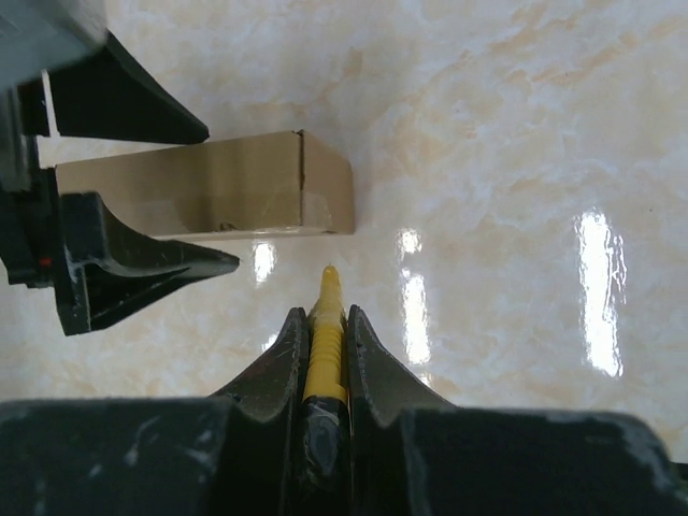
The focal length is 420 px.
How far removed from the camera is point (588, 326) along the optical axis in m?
0.263

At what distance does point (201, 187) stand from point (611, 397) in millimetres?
280

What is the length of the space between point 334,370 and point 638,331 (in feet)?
0.783

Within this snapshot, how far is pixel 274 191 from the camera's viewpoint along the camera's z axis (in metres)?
0.224

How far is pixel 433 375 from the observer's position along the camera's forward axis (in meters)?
0.295

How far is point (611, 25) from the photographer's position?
251 mm

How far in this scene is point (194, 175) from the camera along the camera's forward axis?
24.0cm

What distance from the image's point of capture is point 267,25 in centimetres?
32.2

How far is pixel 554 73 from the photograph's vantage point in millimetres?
262

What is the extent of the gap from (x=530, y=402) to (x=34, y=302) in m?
0.458

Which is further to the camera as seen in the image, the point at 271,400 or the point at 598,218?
the point at 598,218

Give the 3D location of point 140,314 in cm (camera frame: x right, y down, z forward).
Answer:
(-18.2, 4.7, 37.5)

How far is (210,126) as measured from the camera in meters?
0.343

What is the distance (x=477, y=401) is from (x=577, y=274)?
10.6 centimetres

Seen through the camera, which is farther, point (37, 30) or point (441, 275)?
point (441, 275)

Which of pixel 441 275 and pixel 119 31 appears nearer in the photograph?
pixel 441 275

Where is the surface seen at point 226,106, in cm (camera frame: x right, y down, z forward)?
(-9.5, -12.4, 33.7)
